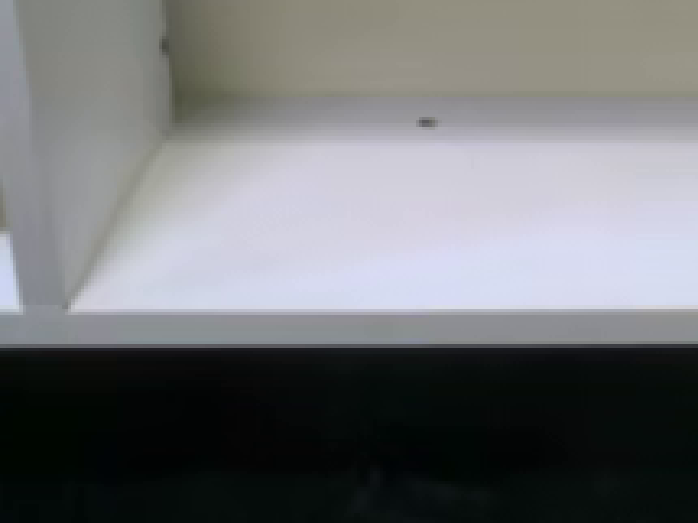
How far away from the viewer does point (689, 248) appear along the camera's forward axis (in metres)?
0.34

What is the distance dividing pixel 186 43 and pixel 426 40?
0.352 feet

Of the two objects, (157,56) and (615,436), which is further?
(157,56)

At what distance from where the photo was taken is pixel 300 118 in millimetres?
469

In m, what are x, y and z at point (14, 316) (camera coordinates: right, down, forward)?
(-0.098, 0.016, 0.322)

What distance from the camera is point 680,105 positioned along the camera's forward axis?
473 millimetres

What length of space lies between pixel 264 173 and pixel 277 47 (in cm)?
9.3

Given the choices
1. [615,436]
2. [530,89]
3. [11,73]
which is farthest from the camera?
[530,89]

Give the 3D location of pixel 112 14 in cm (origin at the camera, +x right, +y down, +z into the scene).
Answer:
(-8.1, -8.6, 37.8)

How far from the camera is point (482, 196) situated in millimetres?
389

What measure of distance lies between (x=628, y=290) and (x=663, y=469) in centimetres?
9.8

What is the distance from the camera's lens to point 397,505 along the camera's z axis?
0.37m

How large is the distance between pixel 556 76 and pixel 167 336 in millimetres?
245

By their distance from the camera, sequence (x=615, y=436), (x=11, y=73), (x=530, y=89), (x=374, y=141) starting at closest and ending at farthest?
(x=11, y=73), (x=615, y=436), (x=374, y=141), (x=530, y=89)

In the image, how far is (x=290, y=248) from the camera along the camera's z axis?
1.160ft

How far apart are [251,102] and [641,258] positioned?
21.5cm

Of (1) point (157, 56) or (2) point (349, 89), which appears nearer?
(1) point (157, 56)

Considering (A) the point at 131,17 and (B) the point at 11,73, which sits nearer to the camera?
(B) the point at 11,73

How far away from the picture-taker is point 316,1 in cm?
47.2

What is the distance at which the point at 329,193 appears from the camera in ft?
1.30

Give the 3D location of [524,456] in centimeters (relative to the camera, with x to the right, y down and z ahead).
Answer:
(6.7, 7.3, 39.6)

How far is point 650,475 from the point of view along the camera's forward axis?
38.1cm

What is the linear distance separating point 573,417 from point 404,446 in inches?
2.75
